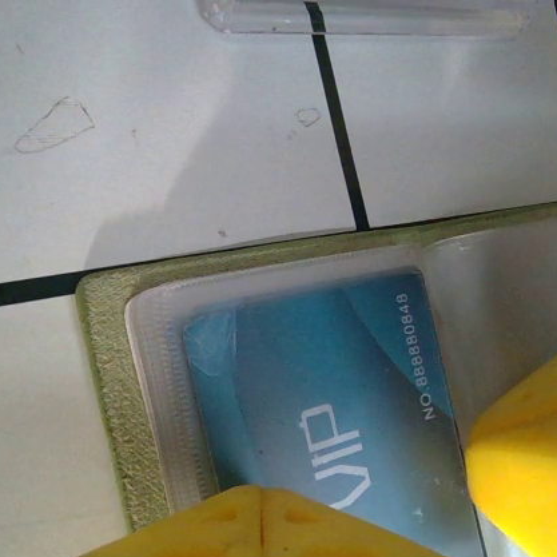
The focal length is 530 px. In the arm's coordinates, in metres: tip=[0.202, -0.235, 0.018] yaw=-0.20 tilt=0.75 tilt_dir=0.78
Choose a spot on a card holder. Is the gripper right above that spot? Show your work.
Card holder: pixel (106, 402)
Where the gripper would land: (227, 504)
Error right in the picture ≈ -0.025 m
Error up in the picture ≈ 0.021 m
Picture right, in the arm's axes = (cos(yaw), sin(yaw)) = (cos(-0.20), sin(-0.20)) = (0.980, -0.199)
Picture up, in the arm's axes = (-sin(yaw), cos(yaw)) = (0.199, 0.980)
Move = error right * picture right + error up * picture up = -0.025 * (0.980, -0.199) + 0.021 * (0.199, 0.980) = (-0.020, 0.026) m
Goal = tip + move = (0.202, -0.235) + (-0.020, 0.026) = (0.182, -0.209) m
Length of the move = sqrt((-0.020)^2 + 0.026^2) = 0.033 m
Lined up (within 0.02 m)? 0.033 >= 0.02, so no
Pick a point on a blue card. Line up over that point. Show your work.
Blue card: pixel (317, 402)
Where the gripper would land: (227, 504)
Error right in the picture ≈ 0.012 m
Error up in the picture ≈ 0.020 m
Picture right, in the arm's axes = (cos(yaw), sin(yaw)) = (cos(-0.20), sin(-0.20)) = (0.980, -0.199)
Picture up, in the arm's axes = (-sin(yaw), cos(yaw)) = (0.199, 0.980)
Move = error right * picture right + error up * picture up = 0.012 * (0.980, -0.199) + 0.020 * (0.199, 0.980) = (0.016, 0.017) m
Goal = tip + move = (0.202, -0.235) + (0.016, 0.017) = (0.218, -0.218) m
Length of the move = sqrt(0.016^2 + 0.017^2) = 0.023 m
Lined up before the move (within 0.02 m)? 0.023 >= 0.02, so no
